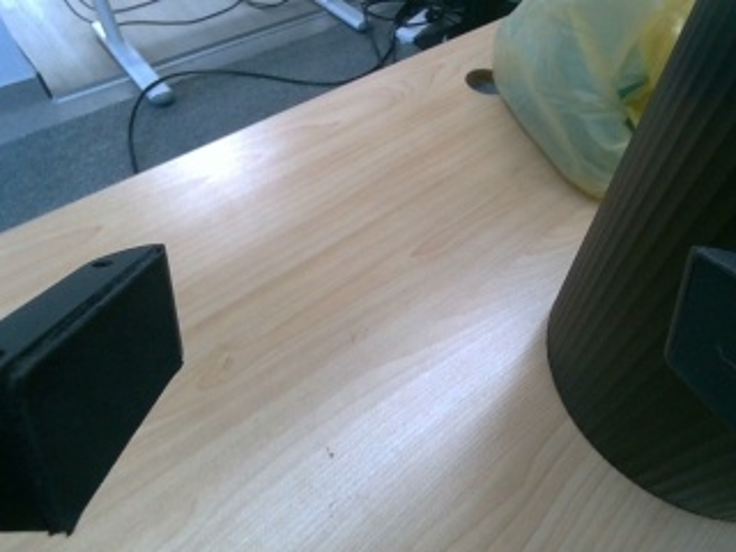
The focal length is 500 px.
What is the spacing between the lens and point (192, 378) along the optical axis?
12.86 inches

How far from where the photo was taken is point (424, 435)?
30.5 centimetres

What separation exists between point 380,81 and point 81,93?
1383 mm

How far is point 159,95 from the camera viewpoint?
58.75 inches

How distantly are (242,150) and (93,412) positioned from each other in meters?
0.416

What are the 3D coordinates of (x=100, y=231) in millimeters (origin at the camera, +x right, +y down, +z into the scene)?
(-207, -35, 398)

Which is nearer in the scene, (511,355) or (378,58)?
(511,355)

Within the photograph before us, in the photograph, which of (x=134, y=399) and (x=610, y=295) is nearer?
(x=134, y=399)

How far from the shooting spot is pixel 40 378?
6.0 centimetres

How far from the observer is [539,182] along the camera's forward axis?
0.441 m

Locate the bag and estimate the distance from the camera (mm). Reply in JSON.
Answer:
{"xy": [580, 79], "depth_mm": 382}

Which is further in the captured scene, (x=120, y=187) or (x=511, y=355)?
(x=120, y=187)

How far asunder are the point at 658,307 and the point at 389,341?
17.6cm

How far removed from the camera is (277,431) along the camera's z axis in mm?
306

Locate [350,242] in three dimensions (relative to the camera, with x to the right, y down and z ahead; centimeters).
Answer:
(-1.3, -2.6, 39.5)

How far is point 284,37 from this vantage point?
176.0cm

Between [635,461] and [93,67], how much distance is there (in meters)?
1.859

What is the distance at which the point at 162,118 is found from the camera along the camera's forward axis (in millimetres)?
1481
